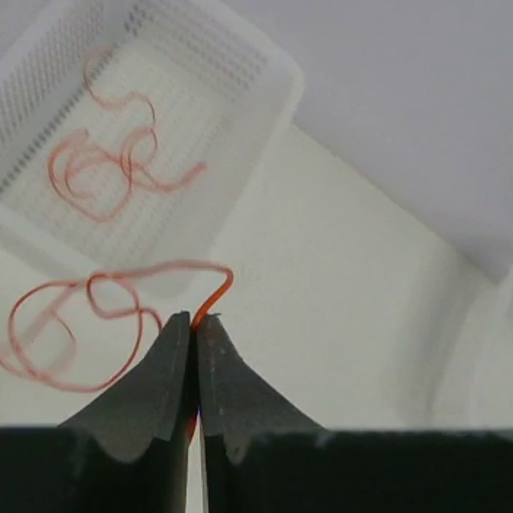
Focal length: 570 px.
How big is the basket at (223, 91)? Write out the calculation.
True span: about 35.2 cm
Edges: (22, 253), (230, 11)
Apparent span = sqrt((230 - 22)^2 + (253 - 11)^2) = 319 px
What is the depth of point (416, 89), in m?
0.624
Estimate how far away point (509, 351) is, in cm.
77.4
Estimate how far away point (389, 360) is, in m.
0.704
